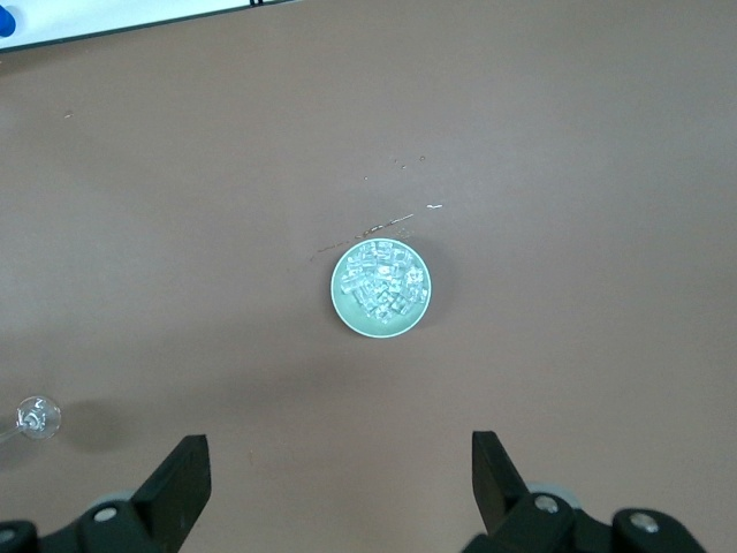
Q1. Quick one: depth of point (475, 258)? Report lengths in millimetres. No need to be exact. Leave out the unit.
A1. 642

Q2. Quick one: depth of point (654, 424)? Report lengths in millimetres. No need to be exact. Leave out the unit.
A2. 656

Q3. Quick one: depth of point (314, 229)? Report lengths in millimetres. No need to be exact. Leave out the unit.
A3. 644

Q4. Quick one: depth of point (466, 464)? Report lengths in millimetres. No need to be exact. Leave out the unit.
A4. 667

Q5. Quick one: depth of point (564, 495)? Report lengths in millimetres. No need to be exact. Leave out the unit.
A5. 666

Q6. Quick one: depth of point (130, 122)? Report lengths in millimetres. No need to be exact. Leave out the unit.
A6. 637

Q7. So how far is point (130, 122) from point (466, 464)? Report lengths in millimetres. No need to be exact. Leave out the unit.
A7. 704

Q8. Depth to point (313, 470), please. Report lengths in millimetres. No need to be exact. Leave out the unit.
A8. 673

